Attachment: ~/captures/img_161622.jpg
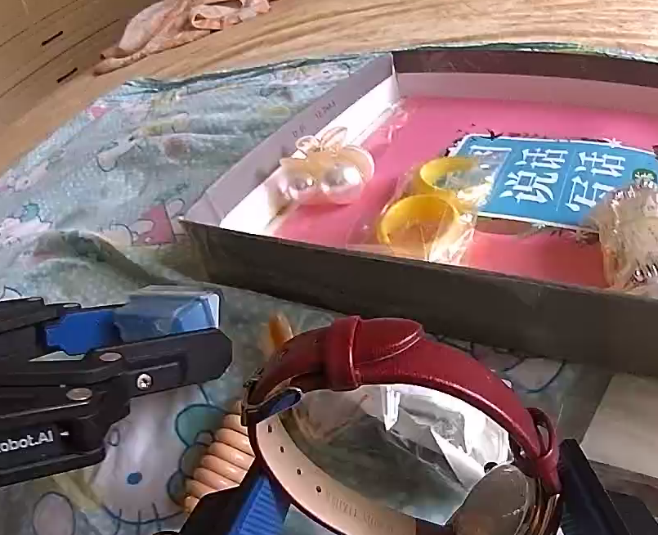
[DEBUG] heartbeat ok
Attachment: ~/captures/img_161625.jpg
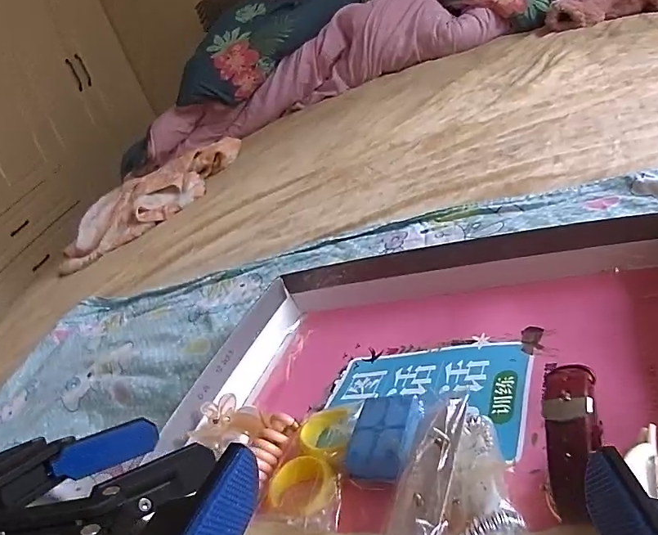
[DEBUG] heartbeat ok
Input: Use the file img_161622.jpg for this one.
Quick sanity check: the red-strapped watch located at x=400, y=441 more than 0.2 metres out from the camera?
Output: no
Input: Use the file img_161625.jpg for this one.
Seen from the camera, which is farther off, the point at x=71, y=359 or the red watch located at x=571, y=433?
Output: point at x=71, y=359
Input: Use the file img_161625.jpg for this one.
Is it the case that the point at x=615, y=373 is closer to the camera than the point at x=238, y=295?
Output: yes
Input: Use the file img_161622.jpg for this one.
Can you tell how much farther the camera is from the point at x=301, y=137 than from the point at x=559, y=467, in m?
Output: 0.199
